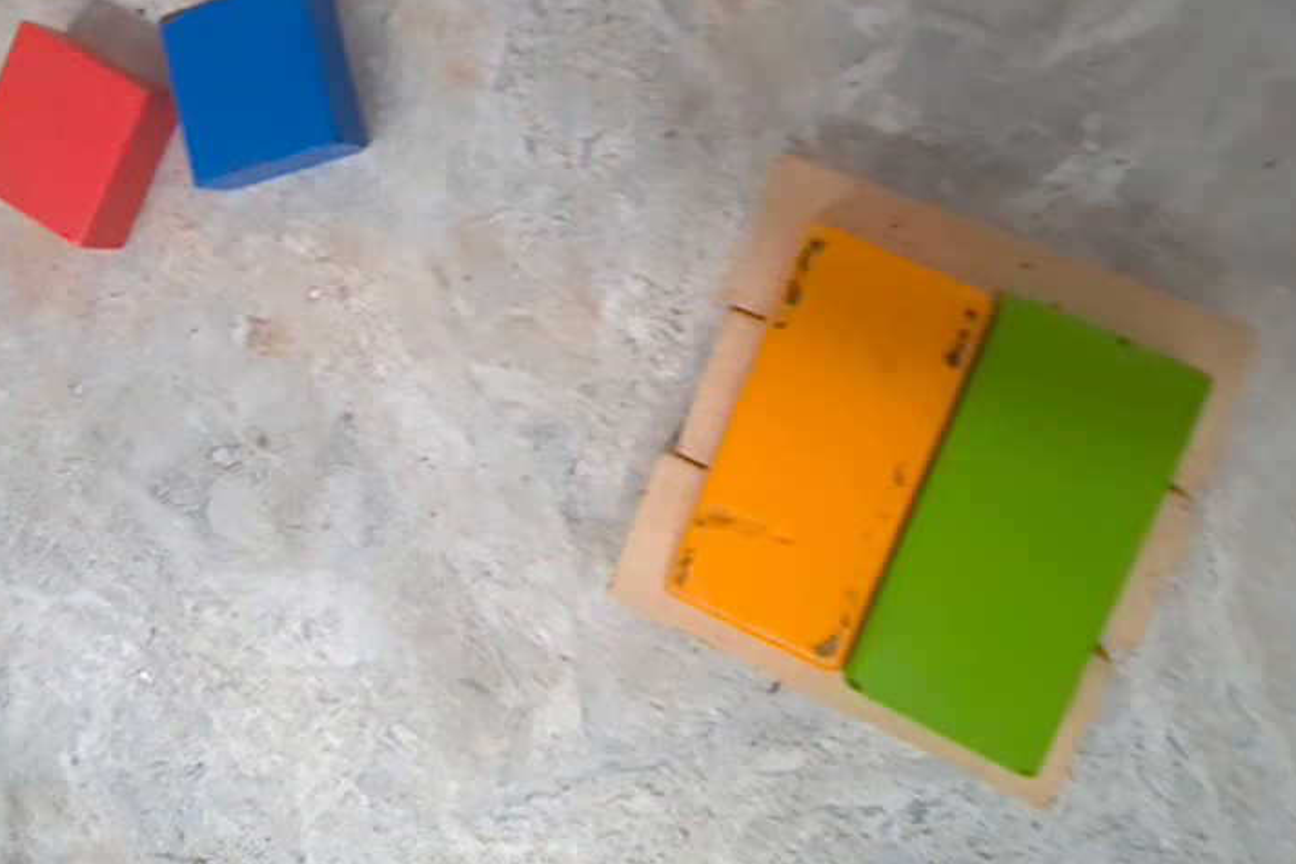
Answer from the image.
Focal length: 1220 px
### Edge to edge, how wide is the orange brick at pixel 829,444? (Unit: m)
Looks like 0.029 meters.

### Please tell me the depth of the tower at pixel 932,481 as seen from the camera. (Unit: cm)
It's roughly 17.9 centimeters from the lens.

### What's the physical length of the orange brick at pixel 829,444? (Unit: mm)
It's 58 millimeters long.

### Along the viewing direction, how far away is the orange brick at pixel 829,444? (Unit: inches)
Roughly 7.2 inches.

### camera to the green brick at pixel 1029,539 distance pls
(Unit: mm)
It's about 176 millimeters away.

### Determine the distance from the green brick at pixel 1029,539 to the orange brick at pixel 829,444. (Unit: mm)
About 30 millimeters apart.

